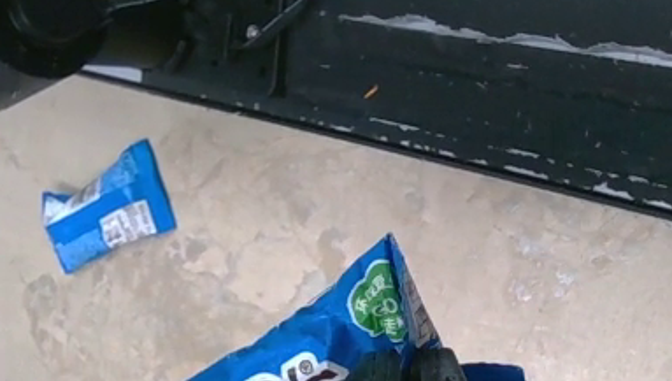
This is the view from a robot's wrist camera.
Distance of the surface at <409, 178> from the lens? approximately 40.4 centimetres
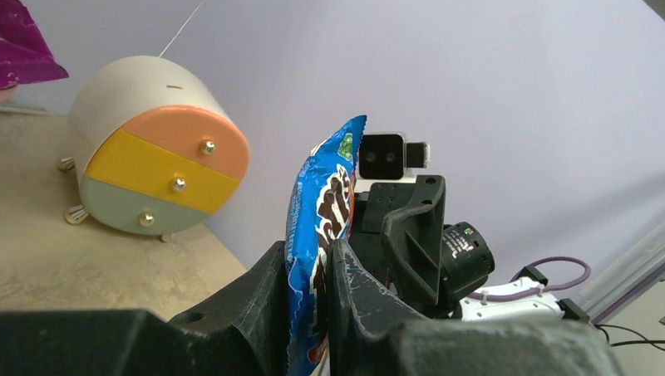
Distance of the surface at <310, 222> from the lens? approximately 12.6 centimetres
